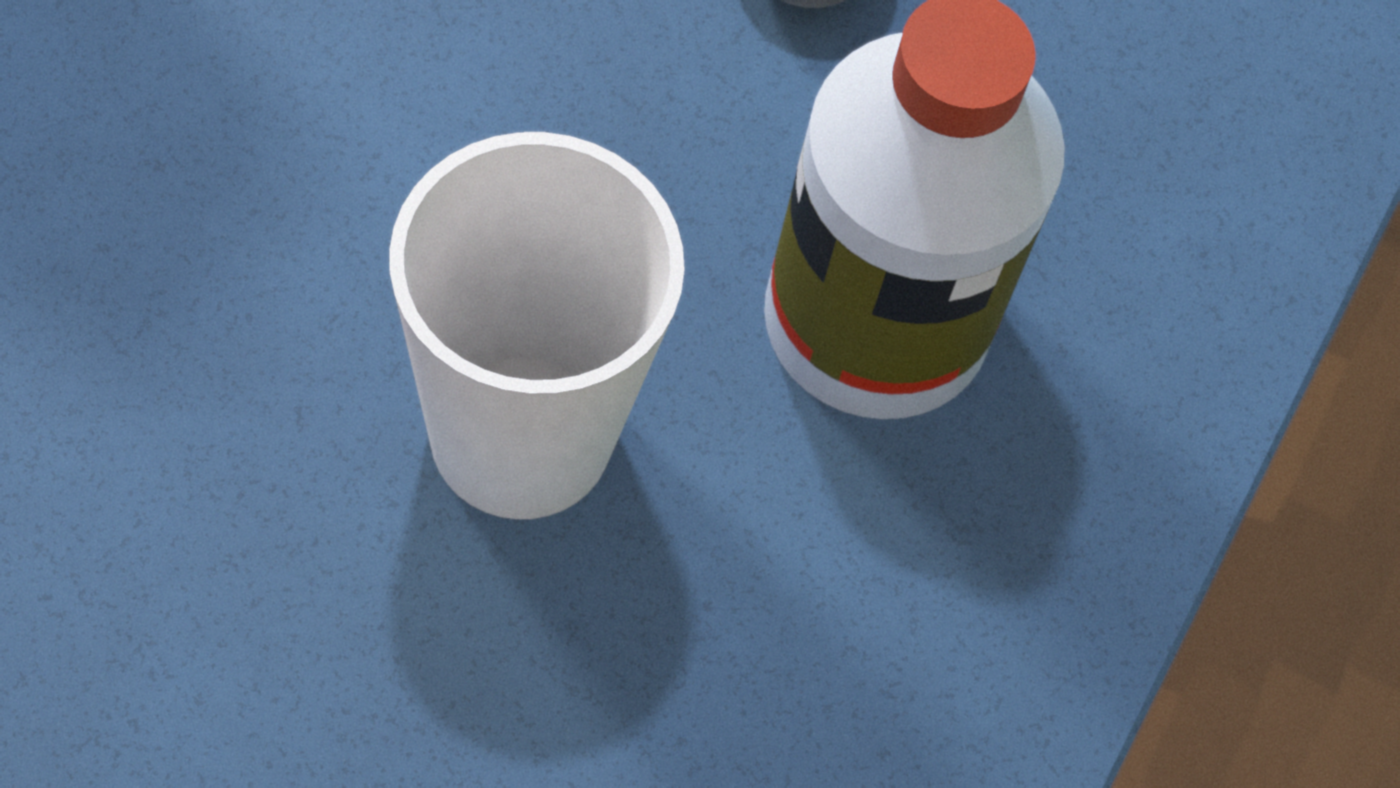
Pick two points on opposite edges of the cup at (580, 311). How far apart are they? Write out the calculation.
Physical size ≈ 6.2 cm
Opposite edges: (409, 352), (680, 288)
Size in pixels = sqrt((680 - 409)^2 + (352 - 288)^2) = 278 px
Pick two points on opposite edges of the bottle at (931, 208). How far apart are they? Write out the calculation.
Physical size ≈ 5.8 cm
Opposite edges: (796, 172), (1036, 237)
Size in pixels = sqrt((1036 - 796)^2 + (237 - 172)^2) = 249 px
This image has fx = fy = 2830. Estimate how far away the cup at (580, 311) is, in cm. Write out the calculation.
Distance = focal length * physical size / size in pixels = 2830 * 6.2 / 278 = 63.1 cm
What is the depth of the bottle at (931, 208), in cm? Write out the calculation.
Distance = focal length * physical size / size in pixels = 2830 * 5.8 / 249 = 65.9 cm
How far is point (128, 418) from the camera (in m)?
0.71
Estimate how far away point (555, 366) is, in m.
0.72
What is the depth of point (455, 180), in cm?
64.3
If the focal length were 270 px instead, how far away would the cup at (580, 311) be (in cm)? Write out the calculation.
Distance = focal length * physical size / size in pixels = 270 * 6.2 / 278 = 6.0 cm
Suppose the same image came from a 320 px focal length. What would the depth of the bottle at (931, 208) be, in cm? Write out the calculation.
Distance = focal length * physical size / size in pixels = 320 * 5.8 / 249 = 7.5 cm
